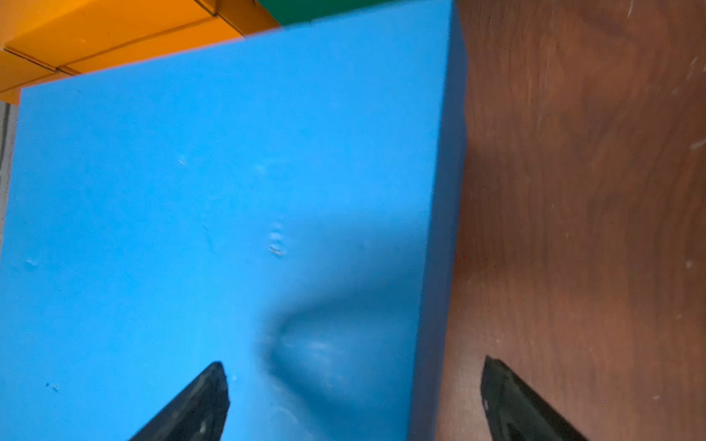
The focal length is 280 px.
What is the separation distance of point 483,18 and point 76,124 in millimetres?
265

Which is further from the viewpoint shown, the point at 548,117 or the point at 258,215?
the point at 548,117

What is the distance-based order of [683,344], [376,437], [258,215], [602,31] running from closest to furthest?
[376,437] → [258,215] → [683,344] → [602,31]

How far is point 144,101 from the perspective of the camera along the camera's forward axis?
15.0cm

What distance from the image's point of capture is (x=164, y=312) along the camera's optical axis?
0.13 meters

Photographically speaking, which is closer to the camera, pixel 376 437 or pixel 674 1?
pixel 376 437

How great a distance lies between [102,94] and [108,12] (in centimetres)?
10.0

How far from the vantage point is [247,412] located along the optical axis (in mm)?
110

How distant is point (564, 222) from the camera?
0.16 metres

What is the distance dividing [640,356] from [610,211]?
72 millimetres

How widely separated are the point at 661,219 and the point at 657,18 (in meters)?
0.10

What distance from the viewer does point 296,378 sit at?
0.10 m

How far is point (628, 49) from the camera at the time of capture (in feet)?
0.51

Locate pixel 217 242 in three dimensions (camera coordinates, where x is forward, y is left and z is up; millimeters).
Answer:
(122, 57, -9)

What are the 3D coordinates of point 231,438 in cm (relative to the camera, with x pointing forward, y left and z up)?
(11.1, 4.6, -7.8)

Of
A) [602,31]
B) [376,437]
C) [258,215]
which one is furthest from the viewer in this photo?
[602,31]

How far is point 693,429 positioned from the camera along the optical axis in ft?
0.45

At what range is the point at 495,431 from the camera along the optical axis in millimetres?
86

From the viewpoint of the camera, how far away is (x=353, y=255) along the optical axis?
9.8cm

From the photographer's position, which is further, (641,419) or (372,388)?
(641,419)

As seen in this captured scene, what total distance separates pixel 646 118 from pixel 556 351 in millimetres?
130

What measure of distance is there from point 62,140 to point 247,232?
0.513ft

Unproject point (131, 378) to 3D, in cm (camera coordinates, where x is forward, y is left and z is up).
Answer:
(13.5, 10.2, -6.8)
